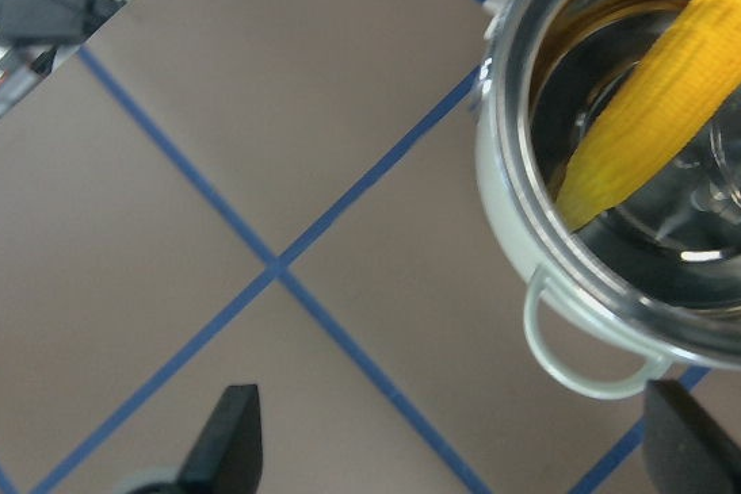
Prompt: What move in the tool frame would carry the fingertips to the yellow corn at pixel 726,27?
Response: right by 0.163 m, then up by 0.115 m, then forward by 0.186 m

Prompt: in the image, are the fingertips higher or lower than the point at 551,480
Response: higher

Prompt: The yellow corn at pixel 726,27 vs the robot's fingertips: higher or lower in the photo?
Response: higher

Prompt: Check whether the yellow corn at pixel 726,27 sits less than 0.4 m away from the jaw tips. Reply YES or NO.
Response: YES

